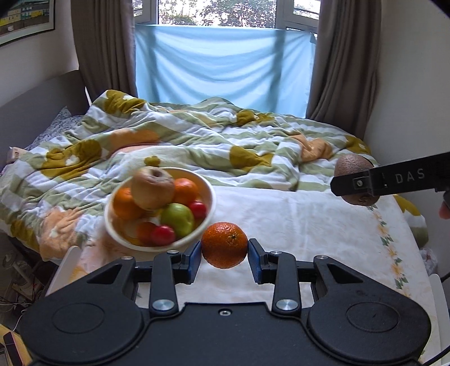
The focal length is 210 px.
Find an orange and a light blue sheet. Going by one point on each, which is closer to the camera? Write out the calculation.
Orange: at (224, 241), depth ≈ 13.1 cm
Light blue sheet: at (261, 70), depth ≈ 124.2 cm
Compare the depths: 13.1 < 124.2
Closer: orange
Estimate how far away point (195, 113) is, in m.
1.02
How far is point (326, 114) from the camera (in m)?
1.23
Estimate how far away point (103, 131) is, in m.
0.89
